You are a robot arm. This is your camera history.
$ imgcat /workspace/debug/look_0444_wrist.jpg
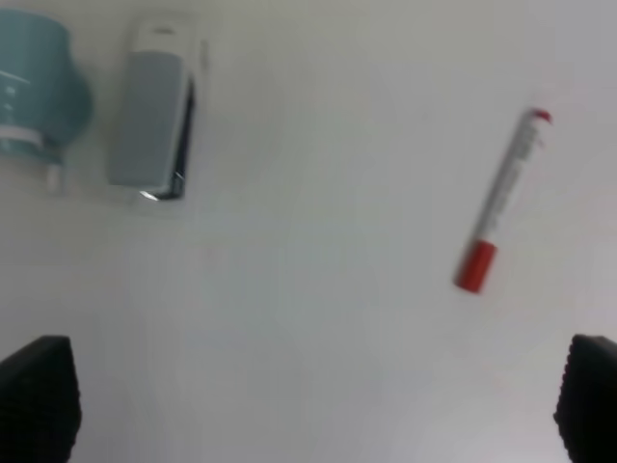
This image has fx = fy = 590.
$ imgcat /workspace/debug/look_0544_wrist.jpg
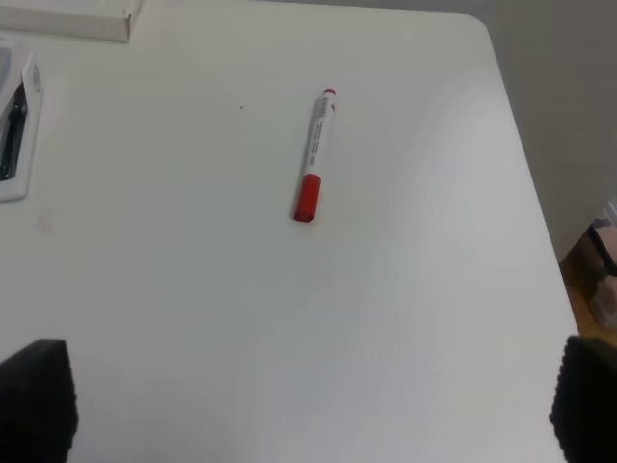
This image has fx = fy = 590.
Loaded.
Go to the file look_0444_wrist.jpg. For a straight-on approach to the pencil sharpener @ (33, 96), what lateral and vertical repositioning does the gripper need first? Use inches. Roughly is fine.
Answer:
Jog 6 inches left and 0 inches up.
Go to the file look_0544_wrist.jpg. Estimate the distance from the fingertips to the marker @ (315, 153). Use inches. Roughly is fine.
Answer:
About 16 inches.
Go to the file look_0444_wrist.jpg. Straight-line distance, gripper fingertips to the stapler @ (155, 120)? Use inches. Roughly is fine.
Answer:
It's 11 inches.
